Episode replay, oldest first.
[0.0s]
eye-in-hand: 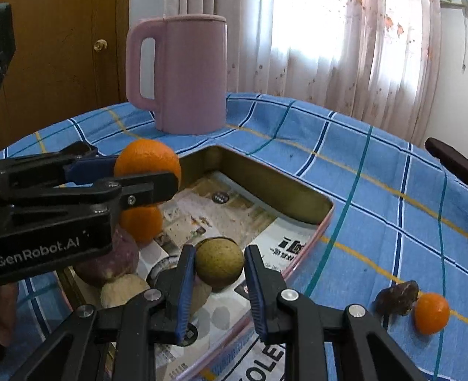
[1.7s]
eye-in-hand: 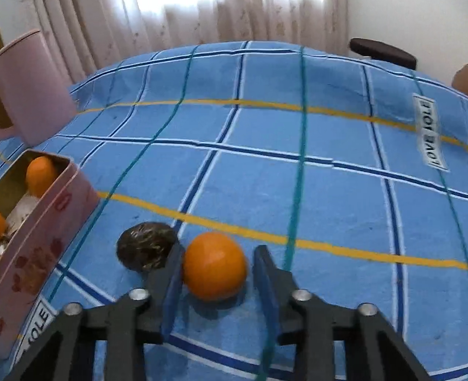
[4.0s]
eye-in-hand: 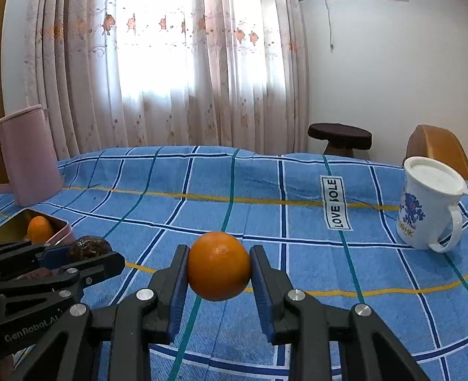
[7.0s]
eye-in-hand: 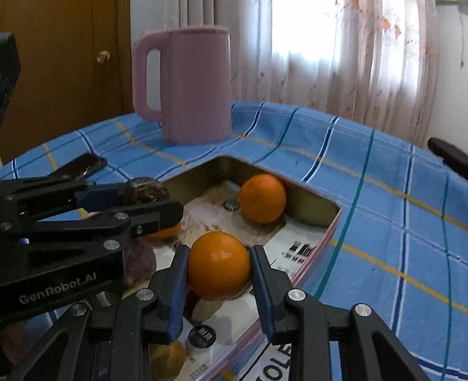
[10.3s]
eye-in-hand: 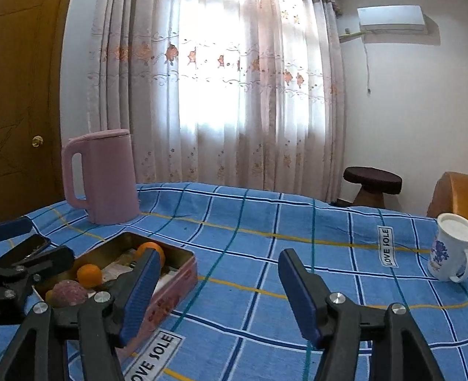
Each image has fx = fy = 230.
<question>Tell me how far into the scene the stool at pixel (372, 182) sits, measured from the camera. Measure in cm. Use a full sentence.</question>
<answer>By my estimate, the stool at pixel (372, 182) is 171.6 cm from the camera.</answer>
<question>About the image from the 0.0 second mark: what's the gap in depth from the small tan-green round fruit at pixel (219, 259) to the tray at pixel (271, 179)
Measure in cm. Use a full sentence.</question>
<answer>The distance from the camera to the tray at pixel (271, 179) exceeds that to the small tan-green round fruit at pixel (219, 259) by 11.7 cm.</answer>
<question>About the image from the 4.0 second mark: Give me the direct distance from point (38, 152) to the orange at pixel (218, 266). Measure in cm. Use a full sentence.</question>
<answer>The vector from point (38, 152) to the orange at pixel (218, 266) has a length of 49.7 cm.</answer>
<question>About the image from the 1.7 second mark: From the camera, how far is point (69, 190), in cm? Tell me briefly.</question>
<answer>Point (69, 190) lies at roughly 14.5 cm from the camera.</answer>
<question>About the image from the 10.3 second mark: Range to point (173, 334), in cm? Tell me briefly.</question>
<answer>The z-distance from the camera to point (173, 334) is 21.1 cm.</answer>
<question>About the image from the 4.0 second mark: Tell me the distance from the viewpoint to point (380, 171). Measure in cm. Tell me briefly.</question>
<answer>The z-distance from the camera to point (380, 171) is 31.3 cm.</answer>
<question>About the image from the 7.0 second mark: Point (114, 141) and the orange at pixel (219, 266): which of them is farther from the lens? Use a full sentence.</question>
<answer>Looking at point (114, 141) and the orange at pixel (219, 266), the one further back is point (114, 141).</answer>
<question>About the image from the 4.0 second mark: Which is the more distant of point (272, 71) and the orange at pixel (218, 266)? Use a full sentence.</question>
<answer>Given point (272, 71) and the orange at pixel (218, 266), the farther one from the lens is point (272, 71).</answer>
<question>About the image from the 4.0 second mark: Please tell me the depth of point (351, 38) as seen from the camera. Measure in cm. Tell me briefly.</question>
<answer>The camera depth at point (351, 38) is 169.0 cm.</answer>
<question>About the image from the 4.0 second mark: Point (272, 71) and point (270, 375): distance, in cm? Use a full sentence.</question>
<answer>The vector from point (272, 71) to point (270, 375) has a length of 210.2 cm.</answer>
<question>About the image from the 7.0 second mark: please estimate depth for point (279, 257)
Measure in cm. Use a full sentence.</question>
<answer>The estimated depth of point (279, 257) from the camera is 19.1 cm.</answer>
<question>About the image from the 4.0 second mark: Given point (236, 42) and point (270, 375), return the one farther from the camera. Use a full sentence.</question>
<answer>Of point (236, 42) and point (270, 375), the more remote from the camera is point (236, 42).</answer>
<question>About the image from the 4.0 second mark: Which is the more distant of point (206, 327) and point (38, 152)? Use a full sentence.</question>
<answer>Ranking point (206, 327) and point (38, 152) by depth, the farther comes out as point (38, 152).</answer>
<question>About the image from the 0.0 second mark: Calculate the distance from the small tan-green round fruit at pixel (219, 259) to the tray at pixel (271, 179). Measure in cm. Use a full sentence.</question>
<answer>The vector from the small tan-green round fruit at pixel (219, 259) to the tray at pixel (271, 179) has a length of 13.1 cm.</answer>
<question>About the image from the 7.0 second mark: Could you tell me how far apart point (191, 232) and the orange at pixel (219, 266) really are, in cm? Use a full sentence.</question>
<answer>The estimated distance from the orange at pixel (219, 266) to point (191, 232) is 12.1 cm.</answer>
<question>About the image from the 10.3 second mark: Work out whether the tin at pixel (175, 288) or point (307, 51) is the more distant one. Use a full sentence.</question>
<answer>Seen from the camera, of the tin at pixel (175, 288) and point (307, 51) the further one is point (307, 51).</answer>
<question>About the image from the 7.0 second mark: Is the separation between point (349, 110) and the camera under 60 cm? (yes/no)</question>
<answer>No</answer>
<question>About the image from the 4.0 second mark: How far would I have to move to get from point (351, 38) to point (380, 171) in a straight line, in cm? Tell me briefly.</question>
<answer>Straight-line distance, point (351, 38) to point (380, 171): 226.6 cm.</answer>
